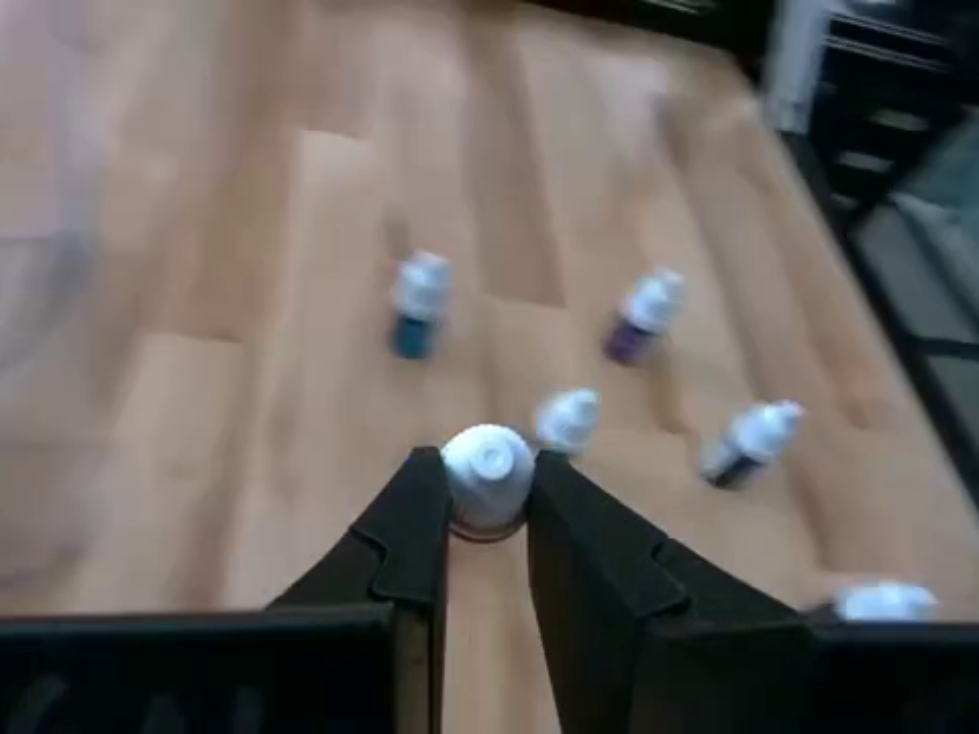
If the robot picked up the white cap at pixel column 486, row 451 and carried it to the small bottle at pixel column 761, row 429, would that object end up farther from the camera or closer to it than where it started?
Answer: farther
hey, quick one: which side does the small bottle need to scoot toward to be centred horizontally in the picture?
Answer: left
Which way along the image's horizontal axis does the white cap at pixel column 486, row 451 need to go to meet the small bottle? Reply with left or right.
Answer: right
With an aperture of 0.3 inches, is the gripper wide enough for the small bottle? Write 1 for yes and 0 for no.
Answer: 0
